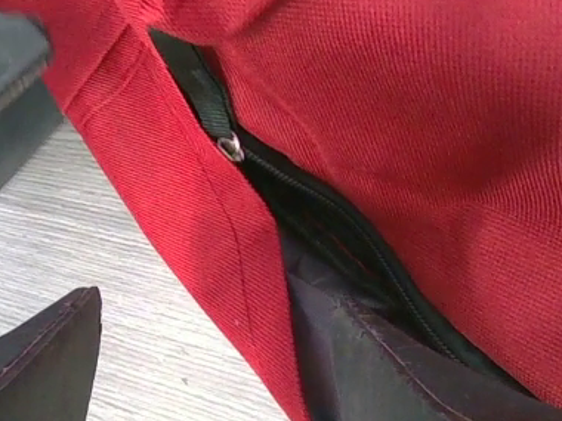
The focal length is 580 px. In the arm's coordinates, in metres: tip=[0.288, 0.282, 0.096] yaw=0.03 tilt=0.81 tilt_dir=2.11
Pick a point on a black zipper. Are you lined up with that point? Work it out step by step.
Black zipper: at (299, 201)
Spot straight below the gripper: (270, 274)
Gap right in the picture ≈ 0.007 m
Gap up in the picture ≈ 0.023 m
Picture right, in the arm's axes = (cos(yaw), sin(yaw)) = (cos(0.03), sin(0.03)) = (1.000, 0.030)
Picture up, in the arm's axes = (-sin(yaw), cos(yaw)) = (-0.030, 1.000)
Move = gap right * picture right + gap up * picture up = 0.007 * (1.000, 0.030) + 0.023 * (-0.030, 1.000) = (0.006, 0.023) m
Goal = tip + move = (0.288, 0.282) + (0.006, 0.023) = (0.294, 0.305) m
Length of the move = sqrt(0.006^2 + 0.023^2) = 0.024 m
Lined up (within 0.02 m)? 0.024 >= 0.02, so no
